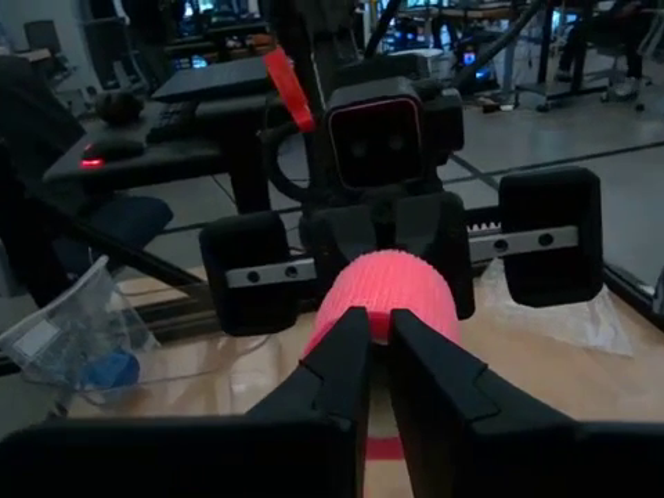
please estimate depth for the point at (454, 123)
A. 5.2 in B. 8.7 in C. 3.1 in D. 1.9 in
B
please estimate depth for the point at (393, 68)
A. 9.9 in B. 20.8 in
A
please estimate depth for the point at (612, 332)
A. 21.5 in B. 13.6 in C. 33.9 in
A
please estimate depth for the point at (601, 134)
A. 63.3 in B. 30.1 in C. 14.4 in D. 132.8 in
D
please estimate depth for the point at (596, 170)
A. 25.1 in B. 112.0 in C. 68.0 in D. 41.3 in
B
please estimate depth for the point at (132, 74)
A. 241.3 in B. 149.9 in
B
